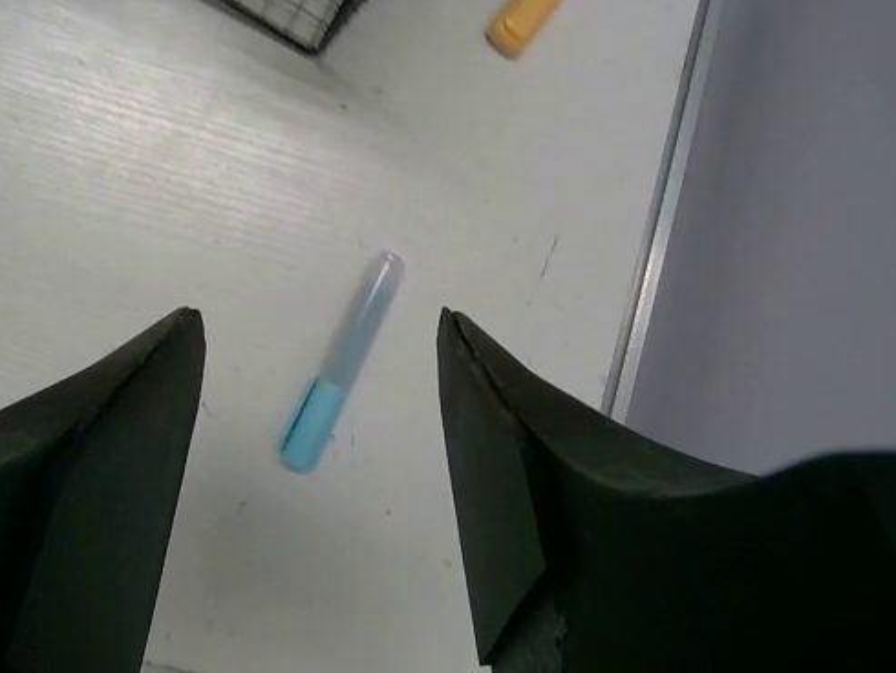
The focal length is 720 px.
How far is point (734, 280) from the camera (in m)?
0.409
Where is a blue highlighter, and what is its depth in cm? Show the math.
Pixel: (309, 427)
Edge pixels: (291, 469), (390, 253)
Apparent size = √((390 − 291)² + (469 − 253)²) = 238 px
Real size ≈ 12.3 cm
Depth = focal length × real size / apparent size = 720 × 12.3 / 238 = 37.2 cm
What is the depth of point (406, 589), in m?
0.380
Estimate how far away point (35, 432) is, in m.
0.081
